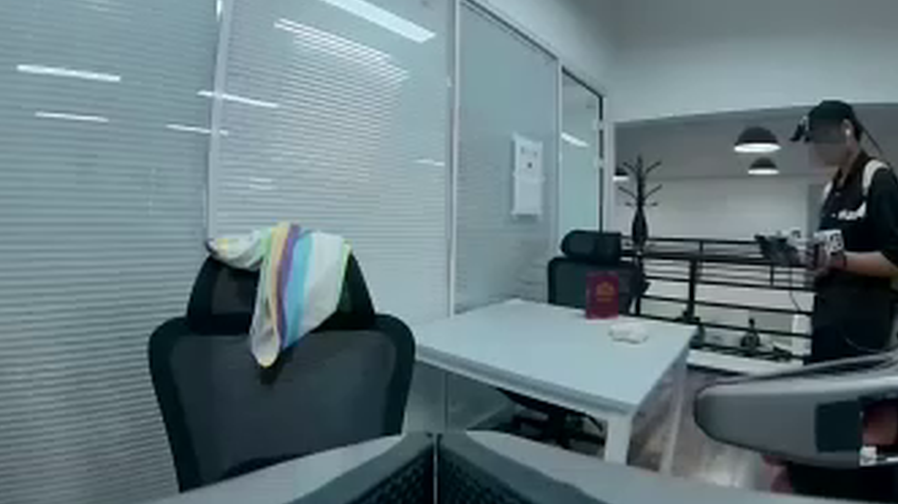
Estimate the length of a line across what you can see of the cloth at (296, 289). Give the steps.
Actual span ≈ 19.7 cm
Edge pixels: (271, 227), (312, 328)
Span in the image = √((312 - 271)² + (328 - 227)²) = 109 px
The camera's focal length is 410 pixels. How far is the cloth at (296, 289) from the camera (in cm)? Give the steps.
Depth = focal length · actual span / span in the image = 410 · 19.7 / 109 = 74.1 cm
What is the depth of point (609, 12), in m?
3.128
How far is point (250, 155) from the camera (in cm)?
117.9
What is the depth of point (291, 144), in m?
1.273
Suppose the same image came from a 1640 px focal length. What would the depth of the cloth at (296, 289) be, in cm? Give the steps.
Depth = focal length · actual span / span in the image = 1640 · 19.7 / 109 = 296.4 cm
